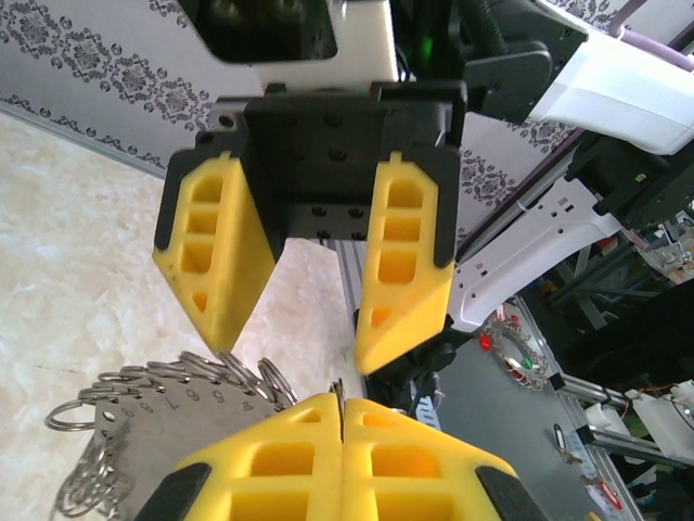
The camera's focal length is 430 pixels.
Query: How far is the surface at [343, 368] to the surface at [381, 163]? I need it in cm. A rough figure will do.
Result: 45 cm
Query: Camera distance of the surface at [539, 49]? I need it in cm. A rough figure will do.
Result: 22 cm
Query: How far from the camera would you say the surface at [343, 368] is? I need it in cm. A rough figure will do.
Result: 55 cm
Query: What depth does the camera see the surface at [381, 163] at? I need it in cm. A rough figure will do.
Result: 14 cm
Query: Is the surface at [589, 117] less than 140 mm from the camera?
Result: No
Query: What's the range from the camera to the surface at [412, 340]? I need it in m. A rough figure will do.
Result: 0.13 m
